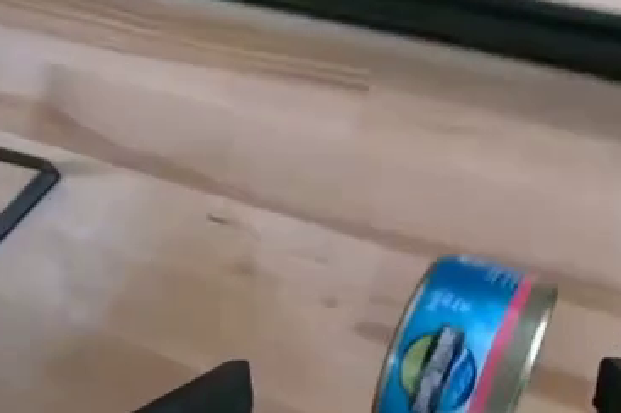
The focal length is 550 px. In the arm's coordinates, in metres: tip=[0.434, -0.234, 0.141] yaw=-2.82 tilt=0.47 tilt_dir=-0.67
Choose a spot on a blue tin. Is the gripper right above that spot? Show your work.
Blue tin: at (459, 373)
Where the gripper would land: (466, 355)
Error right in the picture ≈ -0.002 m
Error up in the picture ≈ -0.006 m
Picture right, in the arm's axes = (cos(yaw), sin(yaw)) = (cos(-2.82), sin(-2.82)) = (-0.949, -0.316)
Picture up, in the arm's axes = (-sin(yaw), cos(yaw)) = (0.316, -0.949)
Move = error right * picture right + error up * picture up = -0.002 * (-0.949, -0.316) + (-0.006) * (0.316, -0.949) = (0.000, 0.006) m
Goal = tip + move = (0.434, -0.234) + (0.000, 0.006) = (0.434, -0.228) m
Length of the move = sqrt(0.000^2 + 0.006^2) = 0.006 m
Lined up (within 0.02 m)? 0.006 < 0.02, so yes
